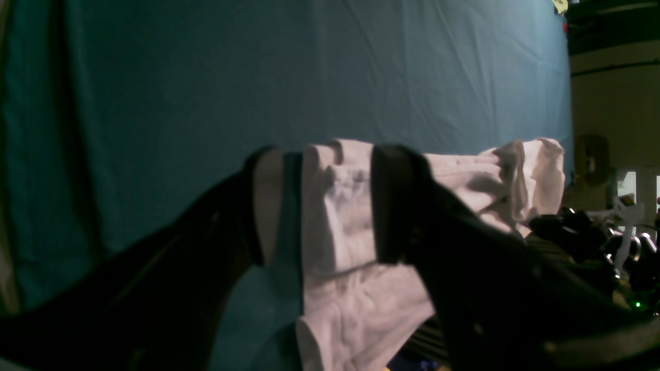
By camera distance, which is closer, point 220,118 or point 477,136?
point 220,118

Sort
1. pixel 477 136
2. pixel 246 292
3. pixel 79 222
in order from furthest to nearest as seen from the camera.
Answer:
1. pixel 477 136
2. pixel 246 292
3. pixel 79 222

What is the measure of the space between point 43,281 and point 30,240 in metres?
0.019

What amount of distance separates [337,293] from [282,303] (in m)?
0.046

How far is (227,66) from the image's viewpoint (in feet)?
0.576

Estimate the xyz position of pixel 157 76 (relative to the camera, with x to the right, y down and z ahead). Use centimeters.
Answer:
(-9.6, -6.1, 15.1)

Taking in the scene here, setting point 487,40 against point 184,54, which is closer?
point 184,54

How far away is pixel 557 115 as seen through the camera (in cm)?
98.1

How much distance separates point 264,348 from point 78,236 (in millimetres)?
126

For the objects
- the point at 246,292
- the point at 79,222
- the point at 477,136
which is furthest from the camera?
the point at 477,136

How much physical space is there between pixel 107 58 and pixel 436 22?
0.356m

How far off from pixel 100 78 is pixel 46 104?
0.082 ft

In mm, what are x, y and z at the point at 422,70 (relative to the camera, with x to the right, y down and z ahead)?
(102, -138, 328)

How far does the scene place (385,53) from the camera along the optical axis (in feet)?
0.924

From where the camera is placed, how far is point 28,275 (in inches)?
4.60

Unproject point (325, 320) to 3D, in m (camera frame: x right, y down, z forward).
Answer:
(-0.007, 0.094, 0.199)

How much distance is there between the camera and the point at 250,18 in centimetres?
18.6

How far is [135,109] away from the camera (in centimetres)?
14.4

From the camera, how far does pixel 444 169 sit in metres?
0.335

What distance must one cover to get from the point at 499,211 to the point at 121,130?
1.675ft

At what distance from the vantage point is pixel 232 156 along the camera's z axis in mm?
177

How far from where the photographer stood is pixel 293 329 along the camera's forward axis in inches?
7.98

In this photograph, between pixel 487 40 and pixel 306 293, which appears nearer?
pixel 306 293
